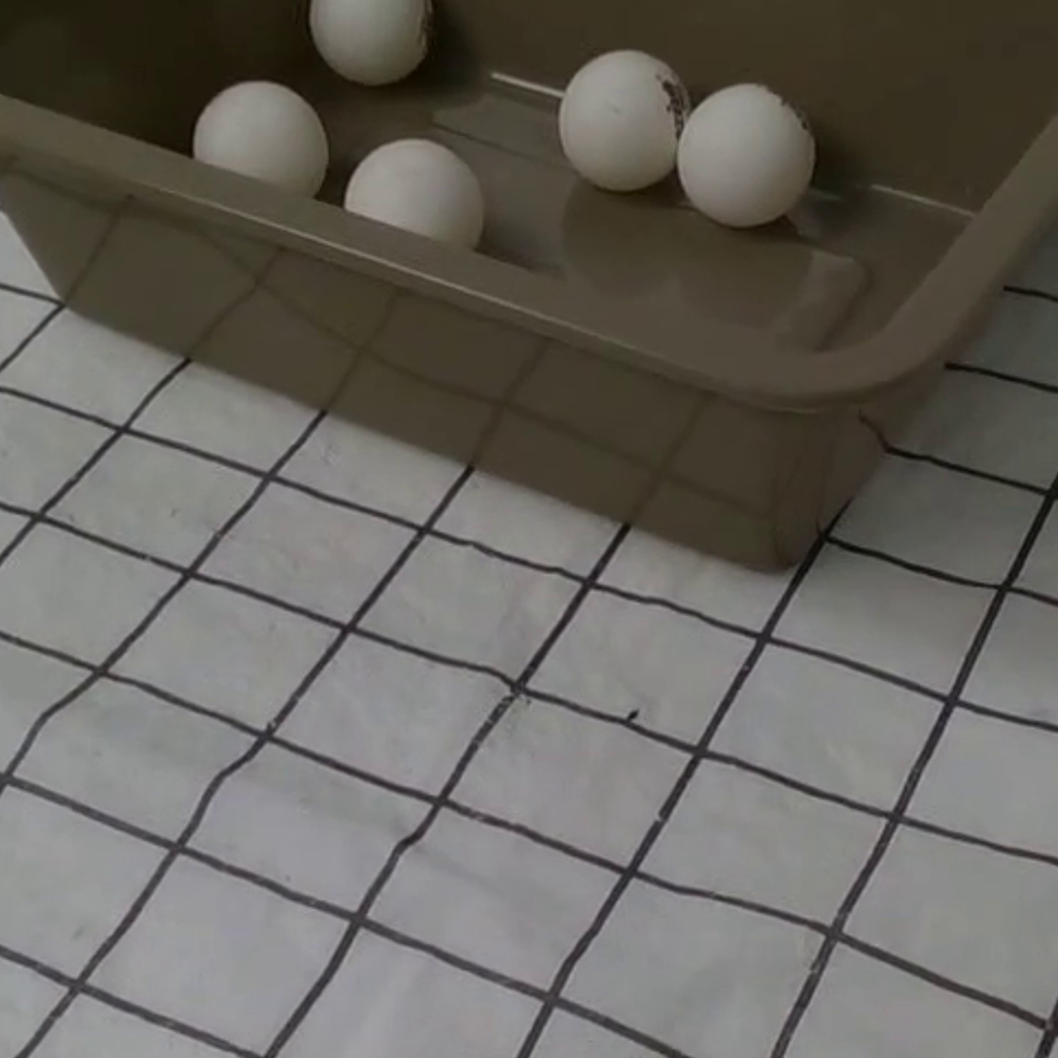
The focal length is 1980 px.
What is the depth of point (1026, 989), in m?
0.425
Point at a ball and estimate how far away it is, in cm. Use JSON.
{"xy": [745, 132], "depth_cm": 58.8}
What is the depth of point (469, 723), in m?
0.486
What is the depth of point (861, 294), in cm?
58.5
